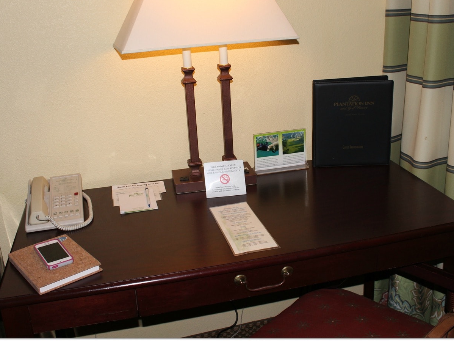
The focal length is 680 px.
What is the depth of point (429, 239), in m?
1.892
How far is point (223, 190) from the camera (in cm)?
205.8
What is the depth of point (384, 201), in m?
2.000
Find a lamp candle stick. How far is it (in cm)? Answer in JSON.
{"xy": [191, 119], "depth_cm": 205.1}
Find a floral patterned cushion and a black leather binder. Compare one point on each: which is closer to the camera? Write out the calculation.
Floral patterned cushion: pixel (341, 319), depth ≈ 191.8 cm
Black leather binder: pixel (351, 120), depth ≈ 218.8 cm
Comparison: 191.8 < 218.8
Closer: floral patterned cushion
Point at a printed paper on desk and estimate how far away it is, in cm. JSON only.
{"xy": [243, 229], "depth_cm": 187.0}
